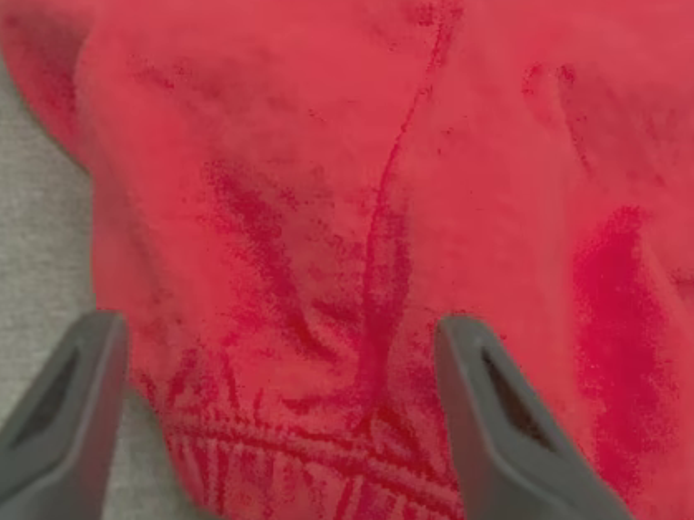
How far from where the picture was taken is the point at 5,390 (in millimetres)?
145

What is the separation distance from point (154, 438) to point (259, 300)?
0.107ft

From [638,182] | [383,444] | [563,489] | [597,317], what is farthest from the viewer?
[638,182]

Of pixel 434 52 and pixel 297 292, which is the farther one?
pixel 434 52

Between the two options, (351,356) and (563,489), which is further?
(351,356)

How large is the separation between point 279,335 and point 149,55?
6.5 cm

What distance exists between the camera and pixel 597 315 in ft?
0.52

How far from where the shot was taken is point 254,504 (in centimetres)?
13.4

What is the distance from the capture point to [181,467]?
0.456ft

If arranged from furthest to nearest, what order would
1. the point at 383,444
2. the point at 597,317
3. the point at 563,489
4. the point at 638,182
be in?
the point at 638,182, the point at 597,317, the point at 383,444, the point at 563,489

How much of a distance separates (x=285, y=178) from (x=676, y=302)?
0.260 ft

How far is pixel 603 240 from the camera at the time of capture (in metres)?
0.17

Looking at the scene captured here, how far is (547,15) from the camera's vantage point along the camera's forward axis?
190 millimetres

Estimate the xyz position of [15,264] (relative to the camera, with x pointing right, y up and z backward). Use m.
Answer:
(-0.069, -0.001, -0.165)

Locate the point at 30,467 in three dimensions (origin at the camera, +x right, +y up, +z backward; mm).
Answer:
(-30, -20, -75)

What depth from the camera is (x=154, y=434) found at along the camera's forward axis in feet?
0.49

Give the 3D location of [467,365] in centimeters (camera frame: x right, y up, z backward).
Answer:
(1.4, -1.2, -9.3)

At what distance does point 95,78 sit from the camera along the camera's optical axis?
0.16 m

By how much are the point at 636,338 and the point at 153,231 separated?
0.304 ft

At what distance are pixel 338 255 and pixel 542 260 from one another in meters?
0.04

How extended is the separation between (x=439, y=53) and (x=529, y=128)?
0.080ft

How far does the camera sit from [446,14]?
6.86 inches

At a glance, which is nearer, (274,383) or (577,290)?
(274,383)
